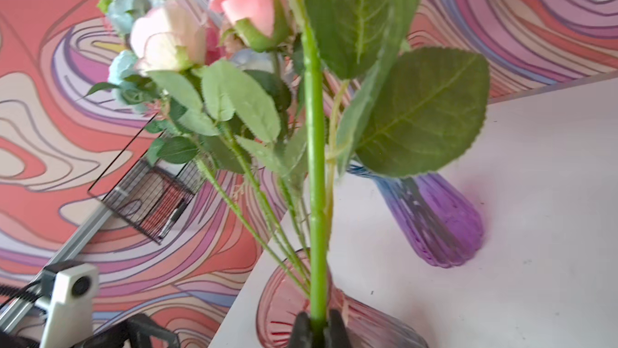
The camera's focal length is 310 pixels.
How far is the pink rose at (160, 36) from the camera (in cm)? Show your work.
Actual size ≈ 6.6 cm
Edges: (130, 42), (203, 29)
Size in the image = sqrt((203 - 130)^2 + (42 - 29)^2) = 74 px
Distance from the camera = focal length * actual size / size in the image = 310 * 6.6 / 74 = 27.6 cm
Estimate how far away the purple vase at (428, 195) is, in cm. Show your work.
Actual size ≈ 8.4 cm
Edges: (397, 222), (446, 181)
Size in the image = sqrt((446 - 397)^2 + (222 - 181)^2) = 64 px
Distance from the camera = focal length * actual size / size in the image = 310 * 8.4 / 64 = 40.7 cm
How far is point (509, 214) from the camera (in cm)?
43.7
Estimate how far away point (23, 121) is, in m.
0.640
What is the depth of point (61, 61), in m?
0.683
